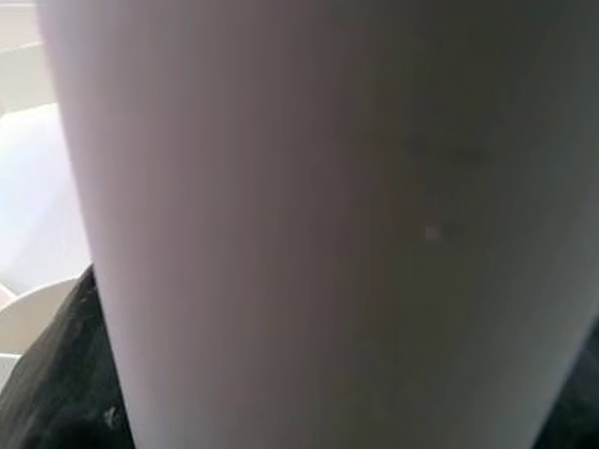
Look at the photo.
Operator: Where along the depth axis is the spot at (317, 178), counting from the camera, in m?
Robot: About 0.052 metres
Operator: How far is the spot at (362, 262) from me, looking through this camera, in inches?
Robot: About 2.2 inches
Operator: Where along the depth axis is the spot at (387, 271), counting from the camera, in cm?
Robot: About 5.7 centimetres
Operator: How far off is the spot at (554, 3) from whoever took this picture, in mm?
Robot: About 46 millimetres
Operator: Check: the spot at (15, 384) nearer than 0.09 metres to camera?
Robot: Yes
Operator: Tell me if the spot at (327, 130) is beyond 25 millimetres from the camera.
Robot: Yes
